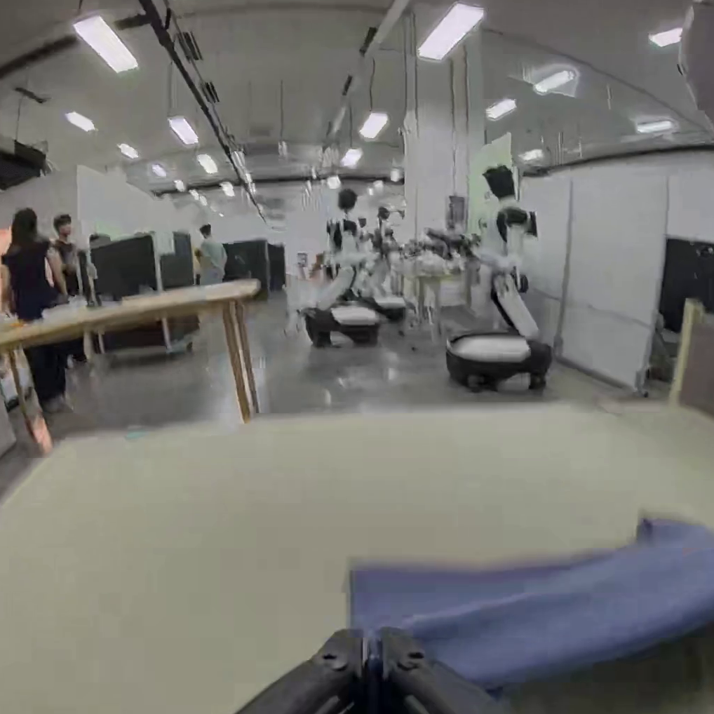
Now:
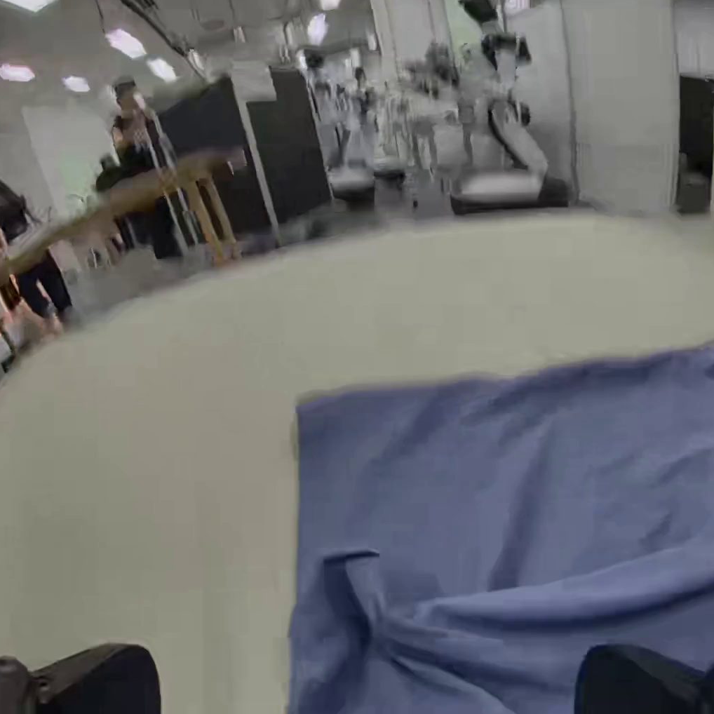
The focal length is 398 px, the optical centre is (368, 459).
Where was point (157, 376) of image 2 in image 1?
[214, 521]
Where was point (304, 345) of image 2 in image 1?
[340, 526]
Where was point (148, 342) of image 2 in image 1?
[197, 479]
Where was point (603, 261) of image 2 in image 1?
[569, 465]
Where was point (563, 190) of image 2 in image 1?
[547, 353]
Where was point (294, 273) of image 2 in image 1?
[323, 443]
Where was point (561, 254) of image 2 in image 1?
[537, 457]
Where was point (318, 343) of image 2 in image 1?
[351, 526]
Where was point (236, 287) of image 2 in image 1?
[273, 444]
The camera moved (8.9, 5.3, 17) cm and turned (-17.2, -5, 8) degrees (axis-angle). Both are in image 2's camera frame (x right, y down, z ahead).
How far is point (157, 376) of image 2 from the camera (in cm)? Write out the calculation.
Same point in image 1: (214, 521)
Lens distortion: too large to triangulate
Estimated depth ≈ 48.5 cm
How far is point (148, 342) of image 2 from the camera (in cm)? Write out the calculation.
Same point in image 1: (197, 479)
Lens distortion: too large to triangulate
Estimated depth ≈ 58.8 cm
